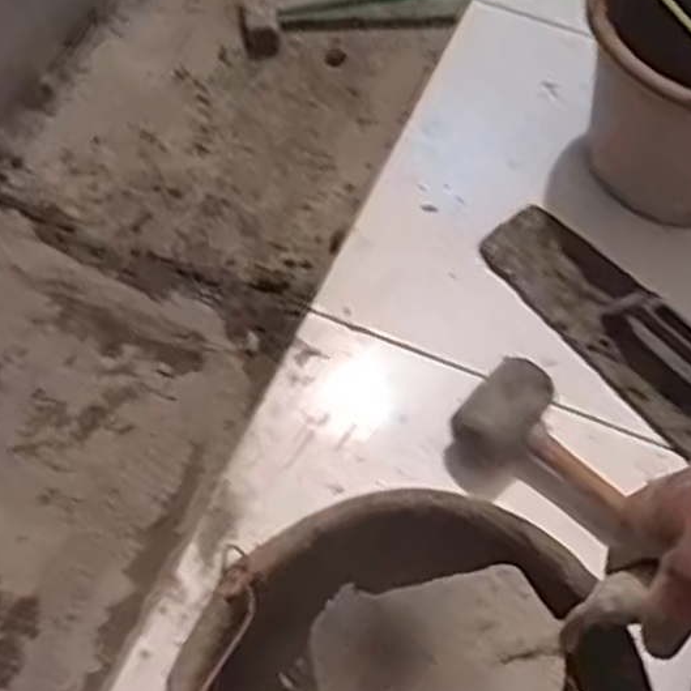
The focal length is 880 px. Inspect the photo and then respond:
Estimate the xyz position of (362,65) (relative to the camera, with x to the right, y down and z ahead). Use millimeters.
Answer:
(21, -336, 1066)

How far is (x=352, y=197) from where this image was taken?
3.170 feet

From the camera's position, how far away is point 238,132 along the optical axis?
101.0 cm

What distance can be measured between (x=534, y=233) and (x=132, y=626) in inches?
21.10

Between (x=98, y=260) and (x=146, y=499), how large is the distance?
26.0cm

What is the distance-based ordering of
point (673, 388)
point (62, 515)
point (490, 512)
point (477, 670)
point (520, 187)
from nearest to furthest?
point (477, 670)
point (490, 512)
point (62, 515)
point (673, 388)
point (520, 187)

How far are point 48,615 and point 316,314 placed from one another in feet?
1.159

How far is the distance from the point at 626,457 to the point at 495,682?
0.365m

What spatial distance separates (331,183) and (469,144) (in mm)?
157

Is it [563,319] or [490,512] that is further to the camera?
[563,319]

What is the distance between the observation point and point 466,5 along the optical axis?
3.544 ft

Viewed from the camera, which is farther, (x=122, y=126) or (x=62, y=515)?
(x=122, y=126)

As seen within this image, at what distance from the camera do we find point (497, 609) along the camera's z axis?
49.2 centimetres

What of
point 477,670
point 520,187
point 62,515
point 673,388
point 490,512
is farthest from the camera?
point 520,187

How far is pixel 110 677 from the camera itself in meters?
0.671

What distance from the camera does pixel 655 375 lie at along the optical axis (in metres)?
0.818

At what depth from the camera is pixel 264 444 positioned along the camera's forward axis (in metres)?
0.764

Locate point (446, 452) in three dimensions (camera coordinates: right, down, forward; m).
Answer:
(0.087, 0.092, 0.752)

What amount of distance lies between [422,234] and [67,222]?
366 millimetres

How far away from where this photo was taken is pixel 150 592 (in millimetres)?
703

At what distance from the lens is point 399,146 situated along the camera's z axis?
0.953 meters

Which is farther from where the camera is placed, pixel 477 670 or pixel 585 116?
pixel 585 116

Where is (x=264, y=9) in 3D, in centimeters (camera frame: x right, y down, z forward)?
(-9.9, -40.9, 108.5)
